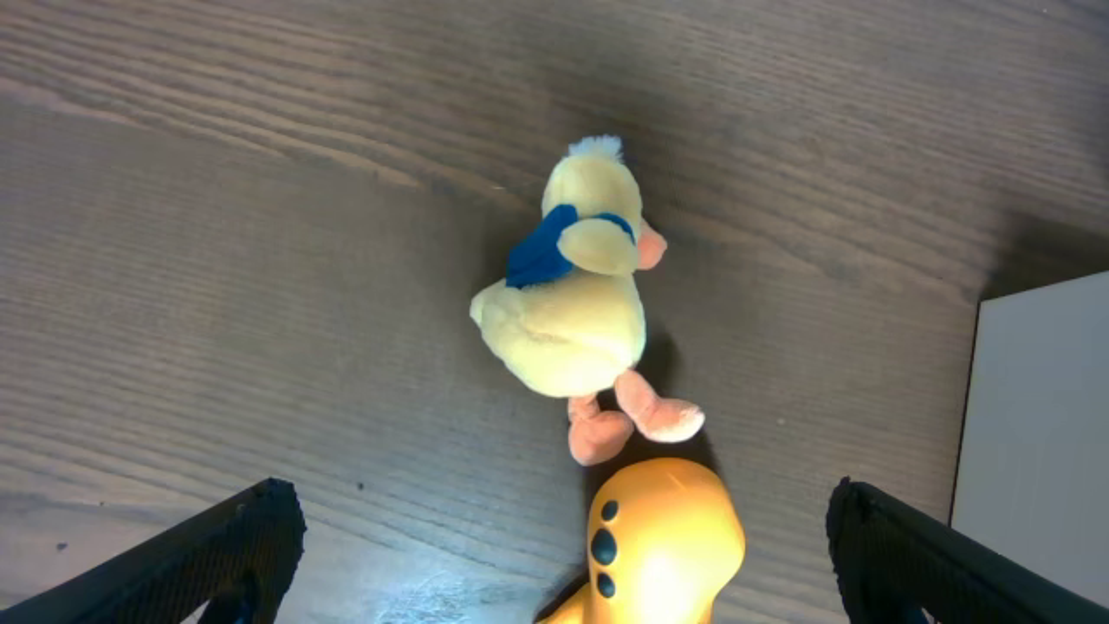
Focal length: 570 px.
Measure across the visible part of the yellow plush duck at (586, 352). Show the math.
Actual size ≈ 13.1 cm
Endpoints: (544, 190), (613, 455)
Size in the image = √((613 - 544)² + (455 - 190)²) = 274 px
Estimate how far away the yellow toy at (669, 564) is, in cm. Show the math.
Actual size ≈ 5.8 cm
Endpoints: (590, 531), (722, 587)
Size in the image = √((722 - 590)² + (587 - 531)²) = 143 px
Depth = focal length · actual size / size in the image = 570 · 5.8 / 143 = 23.1 cm
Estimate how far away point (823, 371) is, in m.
0.298
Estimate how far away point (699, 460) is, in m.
0.286
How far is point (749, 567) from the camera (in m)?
0.278
